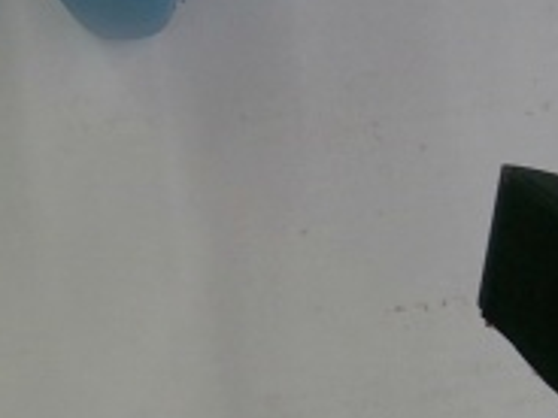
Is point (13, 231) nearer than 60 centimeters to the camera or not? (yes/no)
Yes.

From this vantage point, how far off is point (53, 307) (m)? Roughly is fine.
That's 0.29 meters.

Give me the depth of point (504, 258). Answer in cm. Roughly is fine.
Approximately 10 centimeters.

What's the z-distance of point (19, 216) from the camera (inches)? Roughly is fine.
Point (19, 216) sits about 11 inches away.

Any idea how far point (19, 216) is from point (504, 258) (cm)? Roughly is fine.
23 centimeters or so.

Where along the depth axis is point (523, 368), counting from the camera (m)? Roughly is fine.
Approximately 0.34 meters.

